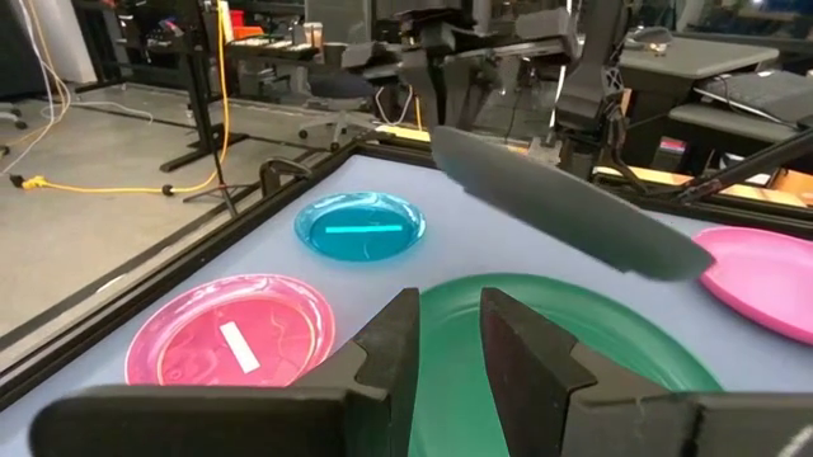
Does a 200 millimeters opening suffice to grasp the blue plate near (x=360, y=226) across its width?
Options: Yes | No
Yes
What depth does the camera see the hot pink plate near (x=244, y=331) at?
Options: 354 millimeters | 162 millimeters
354 millimeters
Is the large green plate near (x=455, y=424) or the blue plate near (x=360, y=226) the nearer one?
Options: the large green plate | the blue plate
the large green plate
